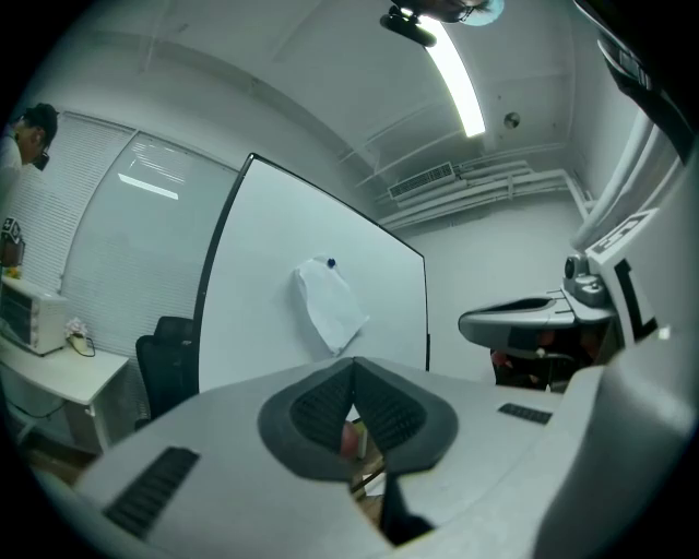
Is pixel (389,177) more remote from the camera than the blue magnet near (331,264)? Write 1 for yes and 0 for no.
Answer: 1
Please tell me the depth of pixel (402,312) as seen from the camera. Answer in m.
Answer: Somewhere near 0.814 metres.
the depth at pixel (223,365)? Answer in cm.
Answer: 29.6 centimetres from the camera.
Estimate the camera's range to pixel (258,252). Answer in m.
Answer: Roughly 0.400 metres from the viewpoint.
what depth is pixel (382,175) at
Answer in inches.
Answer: 88.2 inches or so.
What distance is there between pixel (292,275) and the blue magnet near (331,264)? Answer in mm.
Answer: Estimated: 147 millimetres.
